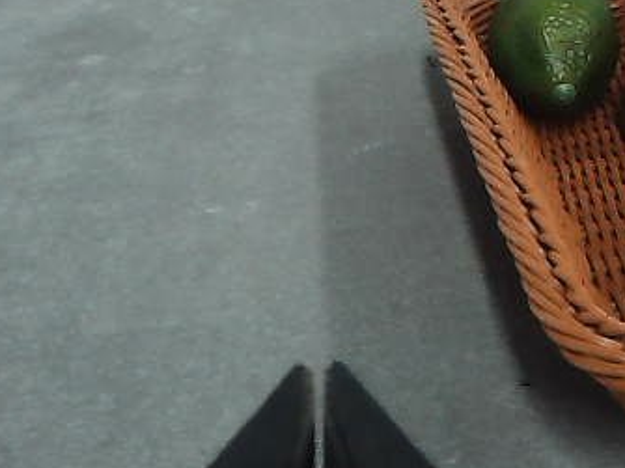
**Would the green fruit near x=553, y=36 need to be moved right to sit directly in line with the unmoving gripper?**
no

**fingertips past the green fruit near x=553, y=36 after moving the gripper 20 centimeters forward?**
no

